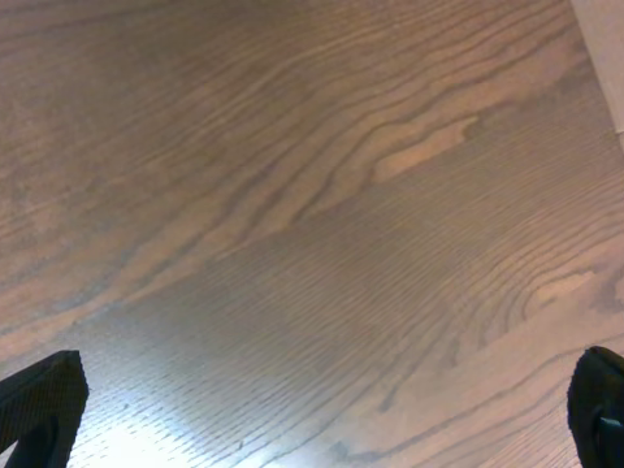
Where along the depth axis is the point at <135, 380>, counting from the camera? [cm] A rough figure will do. 30cm.
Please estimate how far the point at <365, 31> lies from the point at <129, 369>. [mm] 331mm.
